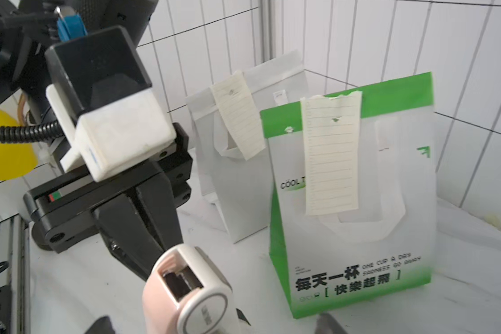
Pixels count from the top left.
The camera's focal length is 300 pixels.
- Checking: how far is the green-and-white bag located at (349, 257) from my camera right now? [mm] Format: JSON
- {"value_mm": 383}
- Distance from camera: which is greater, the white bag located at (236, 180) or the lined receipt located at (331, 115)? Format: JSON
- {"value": "white bag"}
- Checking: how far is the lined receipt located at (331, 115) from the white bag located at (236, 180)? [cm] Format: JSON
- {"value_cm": 20.3}
